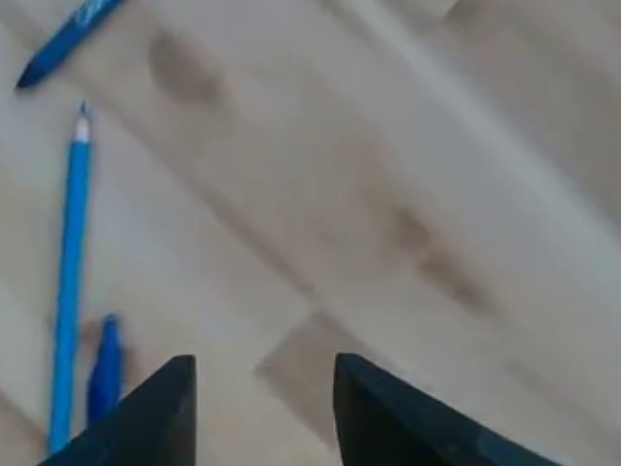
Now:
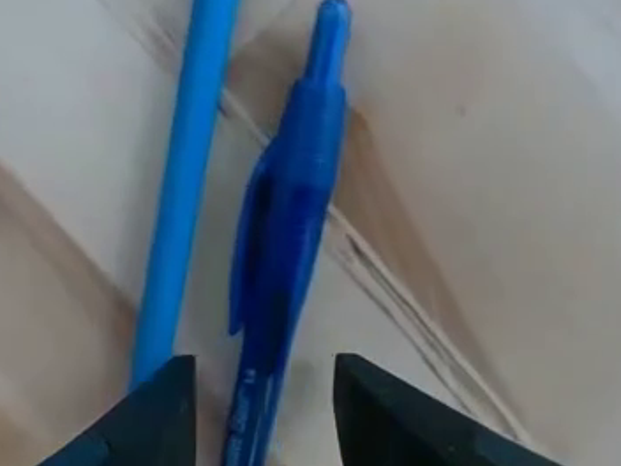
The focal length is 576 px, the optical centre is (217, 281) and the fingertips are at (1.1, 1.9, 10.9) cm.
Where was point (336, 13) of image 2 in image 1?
[111, 321]
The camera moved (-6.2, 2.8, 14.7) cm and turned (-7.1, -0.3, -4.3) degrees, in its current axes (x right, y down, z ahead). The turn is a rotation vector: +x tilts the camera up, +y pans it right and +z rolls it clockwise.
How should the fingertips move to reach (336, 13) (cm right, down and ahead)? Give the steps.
Same point in image 1: (111, 321)
Lens distortion: small
Without the rotation = (111, 321) rotated by (7.1, 0.3, 4.3) degrees = (114, 242)
Shift in y = 242 - 13 = 229 px
Pixels from centre = 242 - 281 = -39 px
Depth = (focal length · move down - pixels from centre · move ahead) / shift = (576 · 2.8 - (-39) · 14.7) / 229 = (1612.8 - (-573.3)) / 229 = 2186.1 / 229 = 9.5 cm
Right of the camera = (x - centre x) · depth / focal length = (336 - 217) · 9.5 / 576 = 2.0 cm
Down from the camera = (y - centre y) · depth / focal length = (13 - 281) · 9.5 / 576 = -4.4 cm
Offset = (right, down, depth) - fingertips = (2.0, -4.4, 9.5) - (1.1, 1.9, 10.9) = (0.9, -6.3, -1.4) cm
Between the fingers? no
